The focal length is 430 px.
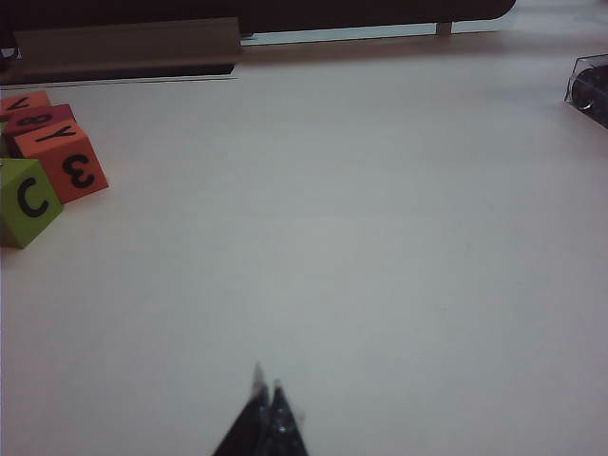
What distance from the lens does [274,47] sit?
0.699 m

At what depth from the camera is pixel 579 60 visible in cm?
44.4

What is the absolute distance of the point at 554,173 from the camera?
36.1cm

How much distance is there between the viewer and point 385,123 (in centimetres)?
45.6

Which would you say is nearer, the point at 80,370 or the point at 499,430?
the point at 499,430

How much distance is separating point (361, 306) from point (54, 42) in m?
0.701

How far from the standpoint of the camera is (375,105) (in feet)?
1.617

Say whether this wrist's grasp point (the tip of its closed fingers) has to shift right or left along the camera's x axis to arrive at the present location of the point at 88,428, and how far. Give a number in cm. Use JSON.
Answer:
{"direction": "left", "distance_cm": 9.9}

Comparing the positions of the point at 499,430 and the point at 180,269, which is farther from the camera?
the point at 180,269

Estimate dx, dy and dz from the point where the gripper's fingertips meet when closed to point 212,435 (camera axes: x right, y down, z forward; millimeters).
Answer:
(-37, 62, 110)

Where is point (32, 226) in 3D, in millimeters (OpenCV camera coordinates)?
(-215, 0, 337)

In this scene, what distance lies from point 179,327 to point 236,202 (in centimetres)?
12.9

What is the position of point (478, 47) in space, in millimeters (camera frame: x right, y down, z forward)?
(245, -261, 630)

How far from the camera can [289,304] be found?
26.7 cm

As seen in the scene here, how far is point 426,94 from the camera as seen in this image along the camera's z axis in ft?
1.665

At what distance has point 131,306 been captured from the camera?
27.5cm

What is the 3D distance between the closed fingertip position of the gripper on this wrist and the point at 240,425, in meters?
0.126

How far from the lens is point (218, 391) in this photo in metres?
0.224

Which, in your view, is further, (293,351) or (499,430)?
(293,351)

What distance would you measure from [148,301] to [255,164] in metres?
0.176

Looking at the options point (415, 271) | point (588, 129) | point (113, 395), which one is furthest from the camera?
point (588, 129)

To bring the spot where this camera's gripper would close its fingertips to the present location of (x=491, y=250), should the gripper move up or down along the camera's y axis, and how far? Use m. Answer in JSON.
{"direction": "up", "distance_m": 0.021}

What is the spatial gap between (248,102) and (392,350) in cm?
38.4

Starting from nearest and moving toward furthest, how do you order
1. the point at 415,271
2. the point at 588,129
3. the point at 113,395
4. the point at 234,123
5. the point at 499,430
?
the point at 499,430
the point at 113,395
the point at 415,271
the point at 588,129
the point at 234,123

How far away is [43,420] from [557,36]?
760 millimetres

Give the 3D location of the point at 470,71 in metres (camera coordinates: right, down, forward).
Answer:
(0.206, -0.198, 0.556)

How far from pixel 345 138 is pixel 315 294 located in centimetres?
21.4
